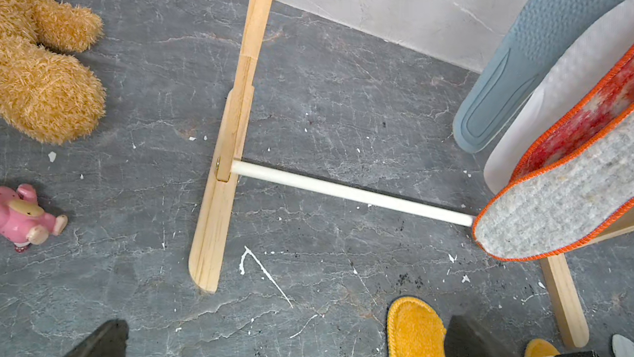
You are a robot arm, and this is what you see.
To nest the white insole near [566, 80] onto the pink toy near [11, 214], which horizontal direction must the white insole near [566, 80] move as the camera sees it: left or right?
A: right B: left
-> B
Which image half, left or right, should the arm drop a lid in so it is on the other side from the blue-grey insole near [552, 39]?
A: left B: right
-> A
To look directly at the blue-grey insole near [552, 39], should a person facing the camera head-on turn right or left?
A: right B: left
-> B
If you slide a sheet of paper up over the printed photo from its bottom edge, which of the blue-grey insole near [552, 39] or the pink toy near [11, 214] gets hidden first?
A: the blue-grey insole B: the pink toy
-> B
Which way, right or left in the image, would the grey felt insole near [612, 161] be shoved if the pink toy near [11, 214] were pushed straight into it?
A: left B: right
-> B
